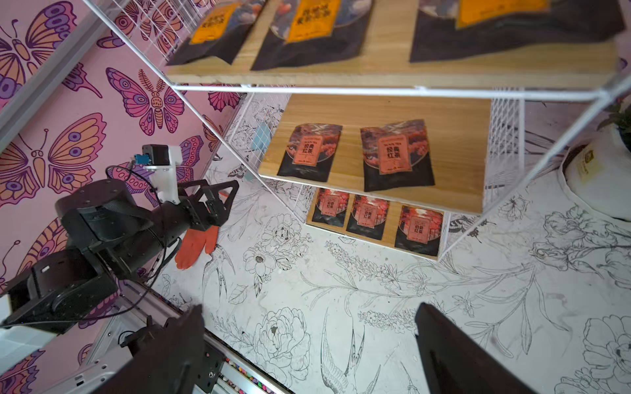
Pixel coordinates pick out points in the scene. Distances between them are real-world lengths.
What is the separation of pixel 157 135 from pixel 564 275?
0.98m

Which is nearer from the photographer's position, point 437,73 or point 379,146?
point 437,73

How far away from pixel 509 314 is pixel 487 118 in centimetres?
32.5

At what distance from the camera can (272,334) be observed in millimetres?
489

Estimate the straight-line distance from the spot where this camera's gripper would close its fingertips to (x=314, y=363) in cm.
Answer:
43.8

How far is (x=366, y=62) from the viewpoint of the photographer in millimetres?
133

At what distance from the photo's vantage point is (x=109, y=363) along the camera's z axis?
14.21 inches

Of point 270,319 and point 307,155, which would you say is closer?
point 307,155

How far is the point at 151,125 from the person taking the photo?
25.59 inches

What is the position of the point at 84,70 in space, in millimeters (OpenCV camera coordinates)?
(-516, -262, 505)

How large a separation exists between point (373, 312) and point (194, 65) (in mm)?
470

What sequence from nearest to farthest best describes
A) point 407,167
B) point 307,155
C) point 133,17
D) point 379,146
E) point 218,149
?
point 407,167
point 379,146
point 307,155
point 133,17
point 218,149

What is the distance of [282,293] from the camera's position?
51.6cm

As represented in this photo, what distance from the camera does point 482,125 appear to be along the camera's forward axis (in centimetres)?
25.7

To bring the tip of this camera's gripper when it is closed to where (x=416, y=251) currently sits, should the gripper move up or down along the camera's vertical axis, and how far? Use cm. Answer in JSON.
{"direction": "down", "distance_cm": 5.7}

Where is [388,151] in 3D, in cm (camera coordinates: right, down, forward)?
(10.1, -5.0, 28.4)

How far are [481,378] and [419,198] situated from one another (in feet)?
0.68

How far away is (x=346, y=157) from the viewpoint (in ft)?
1.00

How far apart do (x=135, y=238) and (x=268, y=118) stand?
558 millimetres

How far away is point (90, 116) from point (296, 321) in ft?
2.17

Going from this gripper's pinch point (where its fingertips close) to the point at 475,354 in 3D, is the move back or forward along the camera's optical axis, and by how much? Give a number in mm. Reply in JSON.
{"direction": "back", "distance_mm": 29}

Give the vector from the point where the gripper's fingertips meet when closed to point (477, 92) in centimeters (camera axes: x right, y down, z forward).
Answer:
(8.5, -9.9, 1.7)

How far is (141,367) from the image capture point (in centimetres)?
6.4

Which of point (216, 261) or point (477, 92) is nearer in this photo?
point (477, 92)

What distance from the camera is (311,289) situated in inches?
19.63

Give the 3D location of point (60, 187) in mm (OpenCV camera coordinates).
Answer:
(-575, -12, 510)

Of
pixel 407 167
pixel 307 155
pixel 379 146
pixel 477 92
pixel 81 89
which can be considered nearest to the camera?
pixel 477 92
